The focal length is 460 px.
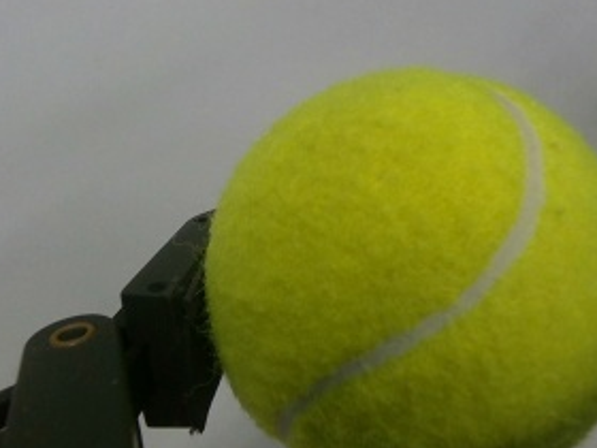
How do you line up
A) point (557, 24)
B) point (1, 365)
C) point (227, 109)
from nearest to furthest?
1. point (1, 365)
2. point (227, 109)
3. point (557, 24)

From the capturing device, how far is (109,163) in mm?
209

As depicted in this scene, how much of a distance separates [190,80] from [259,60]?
0.122ft

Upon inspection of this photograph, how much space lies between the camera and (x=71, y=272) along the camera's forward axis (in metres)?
0.186

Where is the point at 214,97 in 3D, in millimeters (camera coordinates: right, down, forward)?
(-40, -62, 232)

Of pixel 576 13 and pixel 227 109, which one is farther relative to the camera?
pixel 576 13

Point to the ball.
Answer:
(423, 280)

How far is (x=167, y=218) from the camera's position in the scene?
20.1 centimetres

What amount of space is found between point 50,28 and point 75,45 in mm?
15

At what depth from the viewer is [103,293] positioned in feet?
0.604

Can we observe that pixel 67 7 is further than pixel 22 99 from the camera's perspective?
Yes

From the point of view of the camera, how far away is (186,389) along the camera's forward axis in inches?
3.07

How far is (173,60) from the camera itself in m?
0.238

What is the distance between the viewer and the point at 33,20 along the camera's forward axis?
0.773ft

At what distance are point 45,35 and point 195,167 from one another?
9.9 cm

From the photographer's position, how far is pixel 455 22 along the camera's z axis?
0.939ft

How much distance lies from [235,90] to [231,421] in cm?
15.3

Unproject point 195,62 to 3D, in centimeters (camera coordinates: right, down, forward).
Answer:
(-5.1, -8.0, 23.9)
